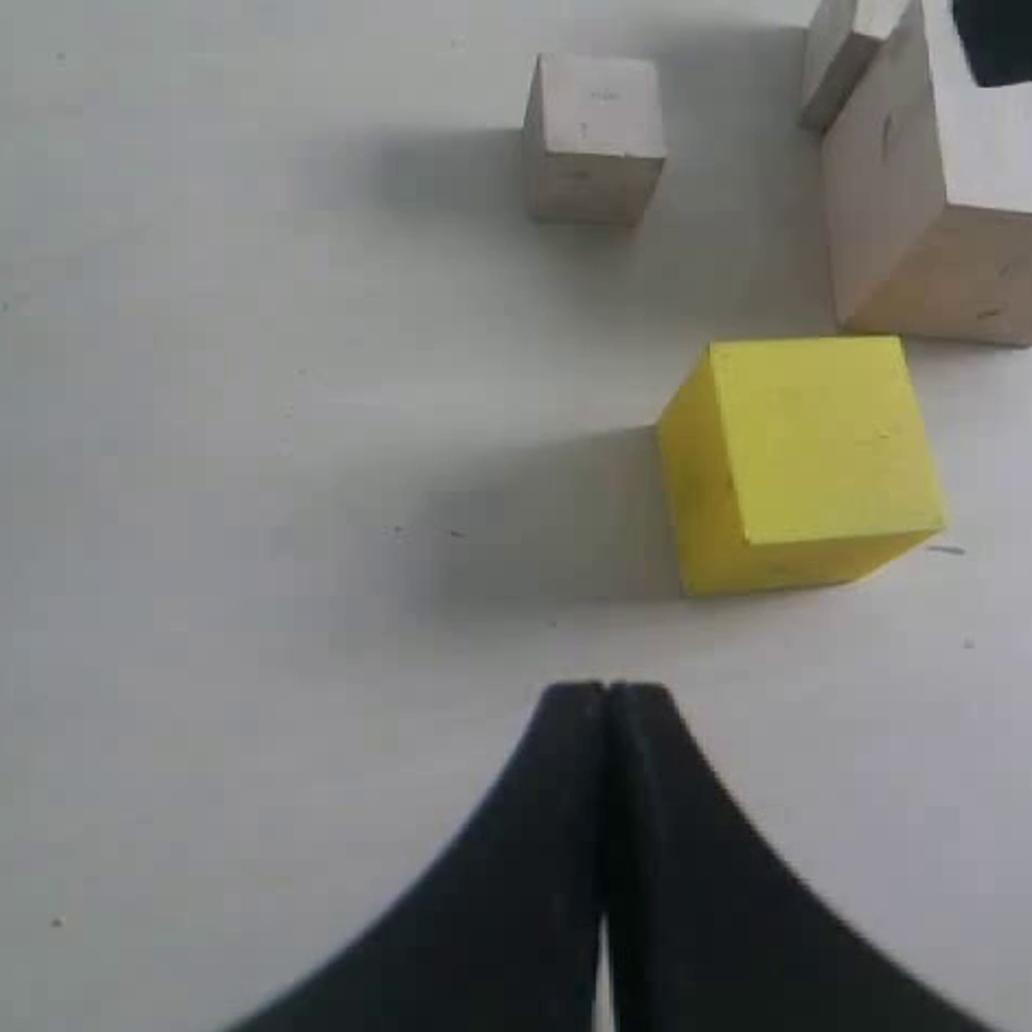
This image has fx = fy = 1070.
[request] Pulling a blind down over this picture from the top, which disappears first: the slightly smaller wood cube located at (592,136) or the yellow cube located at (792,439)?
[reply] the slightly smaller wood cube
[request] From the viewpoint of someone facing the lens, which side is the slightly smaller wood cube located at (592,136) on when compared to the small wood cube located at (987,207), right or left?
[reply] right
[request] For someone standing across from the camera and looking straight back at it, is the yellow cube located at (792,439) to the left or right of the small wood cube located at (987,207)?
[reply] right
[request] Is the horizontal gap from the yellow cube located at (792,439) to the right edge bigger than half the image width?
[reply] no
